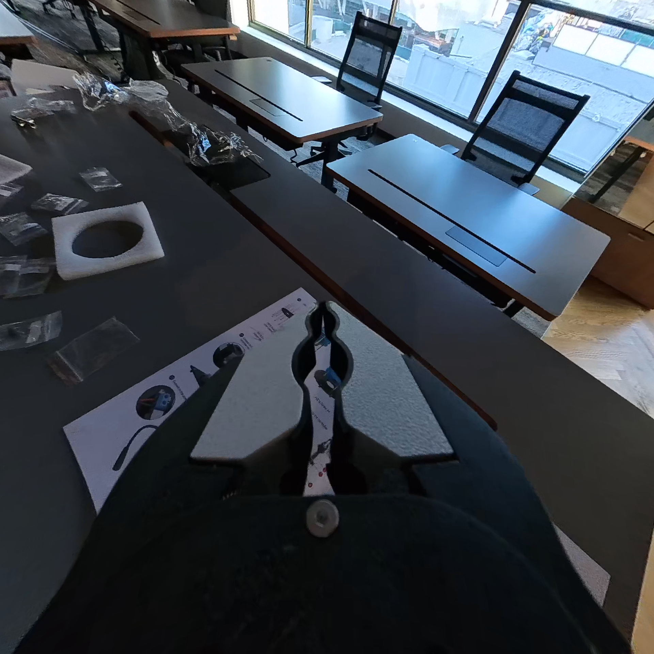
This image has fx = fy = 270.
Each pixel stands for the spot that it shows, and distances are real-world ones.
Q: how far apart the spot at <242, 429> and the spot at <414, 447>
A: Approx. 43 mm.
Q: how far apart the spot at <427, 5> and the spot at <58, 299>
A: Approx. 3878 mm.
Q: how far apart the spot at <637, 206> and the spot at <34, 593>
A: Approx. 2944 mm.
Q: I'd like the distance from the camera to the spot at <58, 299>.
A: Approx. 325 mm.
Q: How far does the spot at <34, 593> lie from the point of view of this shot?
A: Approx. 193 mm.
